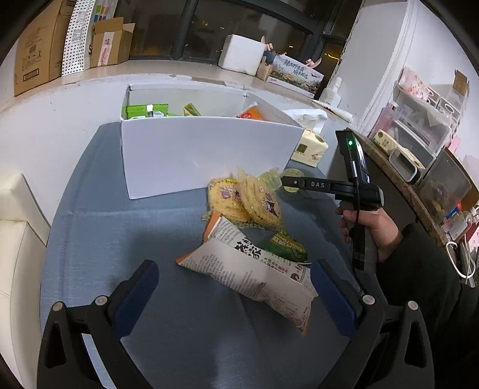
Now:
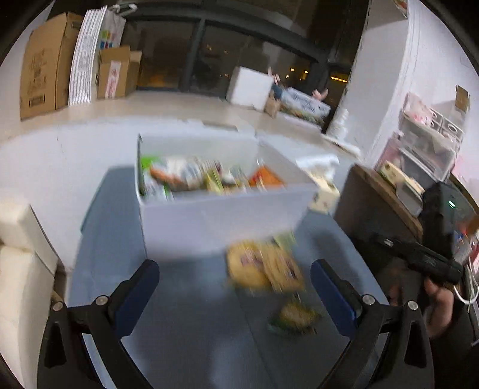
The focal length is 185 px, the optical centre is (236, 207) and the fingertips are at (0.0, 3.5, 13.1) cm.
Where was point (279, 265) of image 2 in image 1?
[258, 194]
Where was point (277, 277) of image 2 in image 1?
[256, 208]
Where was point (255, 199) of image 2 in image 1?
[238, 125]
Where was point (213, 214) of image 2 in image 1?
[195, 138]
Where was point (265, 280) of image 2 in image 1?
[245, 212]
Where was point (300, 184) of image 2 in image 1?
[285, 124]
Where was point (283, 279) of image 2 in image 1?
[261, 209]
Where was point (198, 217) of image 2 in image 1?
[177, 140]
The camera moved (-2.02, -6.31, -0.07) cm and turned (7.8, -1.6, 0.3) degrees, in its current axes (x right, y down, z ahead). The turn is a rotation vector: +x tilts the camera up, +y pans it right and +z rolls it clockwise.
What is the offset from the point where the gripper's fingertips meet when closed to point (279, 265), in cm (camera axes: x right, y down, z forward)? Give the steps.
Match in image 1: (258, 194)
Lens distortion: small
Corrected for the turn = (258, 194) rotated by (-7.8, 1.6, -0.3) degrees = (263, 219)
Parallax in y = 219 − 265 = -46 px
Pixels from centre = 219 − 207 = 12 px
Depth = (focal length × move down − pixels from centre × move ahead) ÷ parallax = (185 × (-6.31) − 12 × (-0.07)) ÷ (-46) = (-1167.35 − (-0.84)) ÷ (-46) = -1166.51 ÷ (-46) = 25.4 cm
Right of the camera ≈ 6.3 cm
Down from the camera ≈ 8.4 cm
From the fingertips = (right, down, depth) − fingertips = (6.3, 8.4, 25.4) − (0.0, 3.5, 13.1) = (6.3, 4.9, 12.3) cm
Between the fingers? no
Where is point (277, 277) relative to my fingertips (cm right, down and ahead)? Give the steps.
Match in image 1: (256, 208)
Lens distortion: too large to triangulate
Depth by eye ≈ 24.0 cm
Right of the camera ≈ 5.8 cm
Down from the camera ≈ 9.8 cm
From the fingertips = (right, down, depth) − fingertips = (5.8, 9.8, 24.0) − (0.0, 3.5, 13.1) = (5.8, 6.3, 10.9) cm
Between the fingers? no
